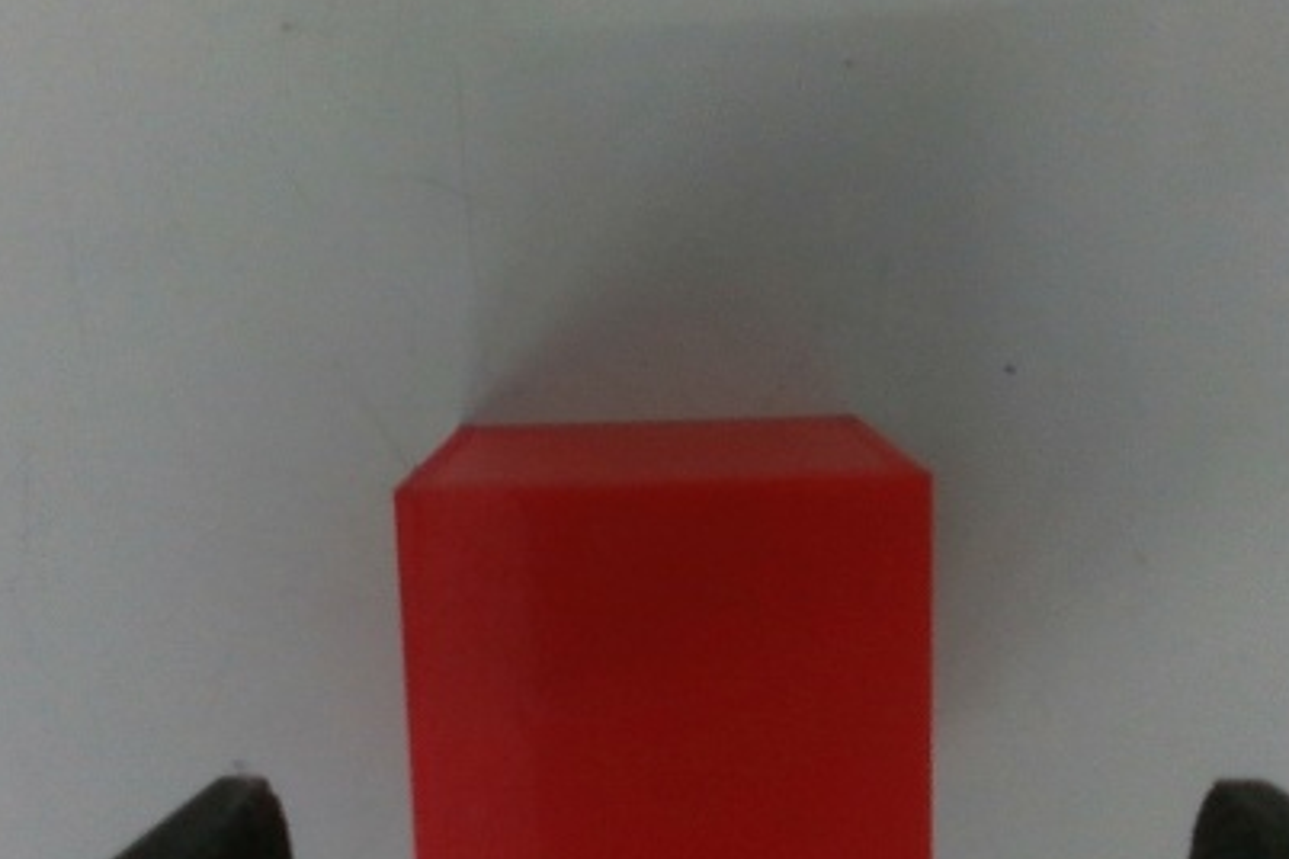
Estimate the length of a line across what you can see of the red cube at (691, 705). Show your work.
Real span ≈ 4.7 cm
Edges: (409, 722), (931, 691)
Apparent span = √((931 - 409)² + (722 - 691)²) = 523 px
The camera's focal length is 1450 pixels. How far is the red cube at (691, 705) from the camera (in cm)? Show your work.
Depth = focal length × real span / apparent span = 1450 × 4.7 / 523 = 13.0 cm
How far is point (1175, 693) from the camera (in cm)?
18.1
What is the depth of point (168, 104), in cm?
16.6
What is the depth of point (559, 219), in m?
0.17
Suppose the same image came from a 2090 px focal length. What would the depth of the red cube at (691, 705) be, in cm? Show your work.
Depth = focal length × real span / apparent span = 2090 × 4.7 / 523 = 18.8 cm
